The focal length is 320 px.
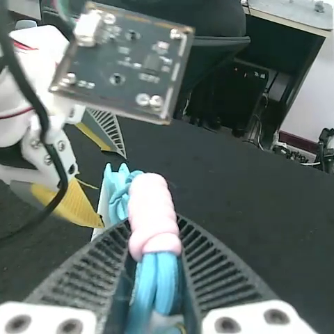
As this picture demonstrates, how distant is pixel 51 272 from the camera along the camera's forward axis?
0.335 meters

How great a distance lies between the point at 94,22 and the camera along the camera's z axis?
120 millimetres

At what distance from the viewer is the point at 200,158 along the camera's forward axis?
0.496m

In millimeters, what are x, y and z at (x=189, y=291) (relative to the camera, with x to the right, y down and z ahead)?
(7, 36, 91)

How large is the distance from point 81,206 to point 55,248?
16.3 centimetres

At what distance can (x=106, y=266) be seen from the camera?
98 mm

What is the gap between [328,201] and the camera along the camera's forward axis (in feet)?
1.502

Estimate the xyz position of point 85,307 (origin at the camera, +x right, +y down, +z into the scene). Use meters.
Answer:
(-0.021, 0.036, 0.082)

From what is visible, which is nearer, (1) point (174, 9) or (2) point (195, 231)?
(2) point (195, 231)

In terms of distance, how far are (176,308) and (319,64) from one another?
1699 mm

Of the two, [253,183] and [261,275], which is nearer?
[261,275]

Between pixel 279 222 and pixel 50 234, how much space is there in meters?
0.288

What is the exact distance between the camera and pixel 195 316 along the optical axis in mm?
82

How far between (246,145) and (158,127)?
0.509 feet

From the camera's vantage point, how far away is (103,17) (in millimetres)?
123

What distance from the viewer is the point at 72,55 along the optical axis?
11.9 centimetres

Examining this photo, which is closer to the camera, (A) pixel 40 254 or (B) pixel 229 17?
(A) pixel 40 254
